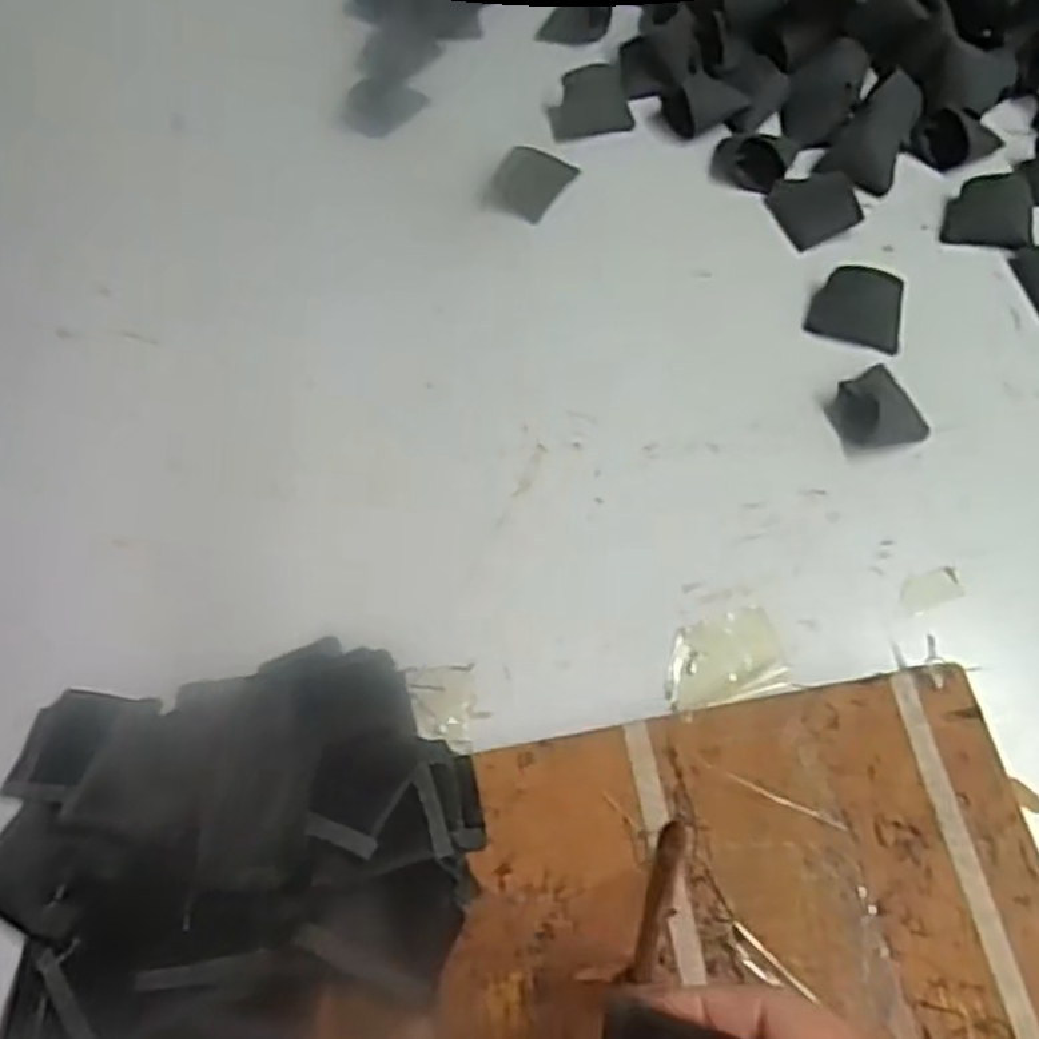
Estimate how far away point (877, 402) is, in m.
0.446
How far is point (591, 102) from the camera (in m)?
0.560
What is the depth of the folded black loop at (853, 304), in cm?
48.6
